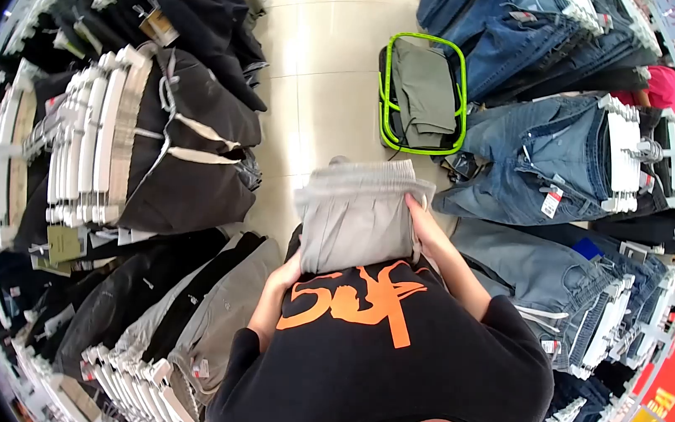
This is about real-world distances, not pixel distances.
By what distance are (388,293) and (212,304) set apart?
47.4 centimetres

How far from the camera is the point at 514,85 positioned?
78.2 centimetres

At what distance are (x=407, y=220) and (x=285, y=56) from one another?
54.74 inches

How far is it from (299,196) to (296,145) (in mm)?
1101

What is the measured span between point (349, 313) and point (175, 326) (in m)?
0.468

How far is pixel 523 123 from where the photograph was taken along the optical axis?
643 millimetres

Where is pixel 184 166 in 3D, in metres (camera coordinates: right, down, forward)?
(-0.322, -0.092, 0.465)

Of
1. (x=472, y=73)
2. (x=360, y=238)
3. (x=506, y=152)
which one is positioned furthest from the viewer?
(x=472, y=73)

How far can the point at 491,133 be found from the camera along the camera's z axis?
806mm

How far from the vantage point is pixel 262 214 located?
4.636 feet

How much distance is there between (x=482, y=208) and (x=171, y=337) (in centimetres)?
105.8

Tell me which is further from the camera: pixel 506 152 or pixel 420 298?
pixel 506 152

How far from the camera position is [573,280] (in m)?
0.491

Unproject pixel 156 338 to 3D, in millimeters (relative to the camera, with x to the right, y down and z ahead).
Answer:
(-409, 287, 416)

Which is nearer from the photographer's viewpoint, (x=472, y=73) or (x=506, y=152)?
(x=506, y=152)

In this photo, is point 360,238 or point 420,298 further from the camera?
point 360,238

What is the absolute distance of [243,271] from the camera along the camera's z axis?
0.826 m

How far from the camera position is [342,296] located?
0.310 m

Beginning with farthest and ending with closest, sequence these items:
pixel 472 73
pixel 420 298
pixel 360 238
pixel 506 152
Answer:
pixel 472 73
pixel 506 152
pixel 360 238
pixel 420 298

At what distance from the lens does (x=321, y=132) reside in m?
1.394

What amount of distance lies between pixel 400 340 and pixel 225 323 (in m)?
0.495

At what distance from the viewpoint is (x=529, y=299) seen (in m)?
0.640

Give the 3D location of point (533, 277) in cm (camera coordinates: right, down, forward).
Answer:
(65.1, 22.8, 65.0)
